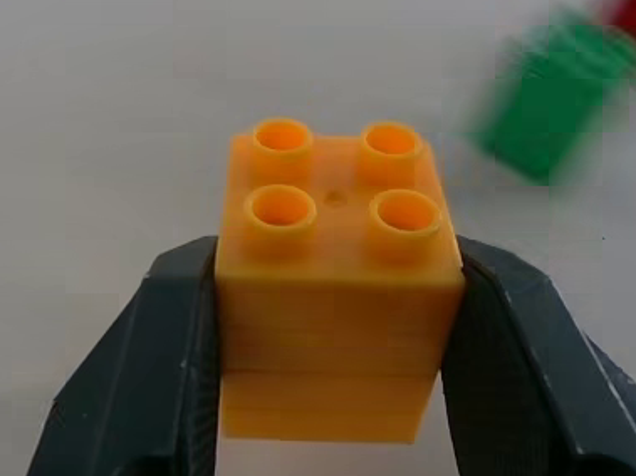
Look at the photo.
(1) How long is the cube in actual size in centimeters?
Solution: Roughly 4.6 centimetres at its longest.
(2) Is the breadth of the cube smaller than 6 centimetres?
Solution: Yes.
